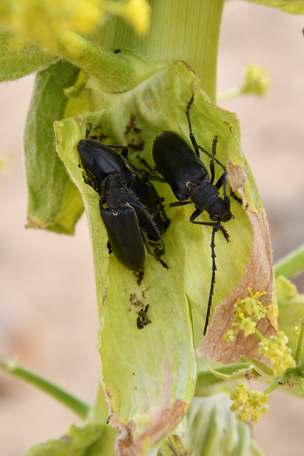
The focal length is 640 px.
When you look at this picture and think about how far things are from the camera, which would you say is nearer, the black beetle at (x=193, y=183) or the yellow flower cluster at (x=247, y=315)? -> The yellow flower cluster
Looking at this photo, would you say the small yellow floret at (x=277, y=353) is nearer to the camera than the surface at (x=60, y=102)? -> Yes
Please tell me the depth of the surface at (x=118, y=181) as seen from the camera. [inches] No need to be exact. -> 7in
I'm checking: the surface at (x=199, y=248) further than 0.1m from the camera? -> Yes
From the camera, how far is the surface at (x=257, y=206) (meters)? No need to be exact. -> 0.14m
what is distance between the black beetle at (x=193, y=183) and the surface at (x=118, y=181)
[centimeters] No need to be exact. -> 2cm
